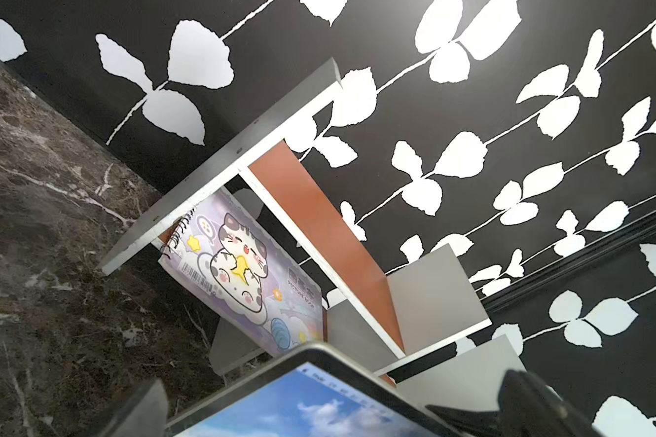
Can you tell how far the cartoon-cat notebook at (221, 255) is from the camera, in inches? Relative to the camera, the cartoon-cat notebook at (221, 255) sits at a depth of 16.3in.
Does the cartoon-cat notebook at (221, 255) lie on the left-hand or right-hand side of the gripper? The cartoon-cat notebook at (221, 255) lies to the gripper's left.
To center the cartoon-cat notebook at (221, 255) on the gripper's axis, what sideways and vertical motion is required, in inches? In gripper coordinates, pointing the fingers straight at the cartoon-cat notebook at (221, 255) calls for a shift of 5.0in to the left and 5.9in down.
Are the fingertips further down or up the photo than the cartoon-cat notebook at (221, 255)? In the photo, the fingertips appear further down.
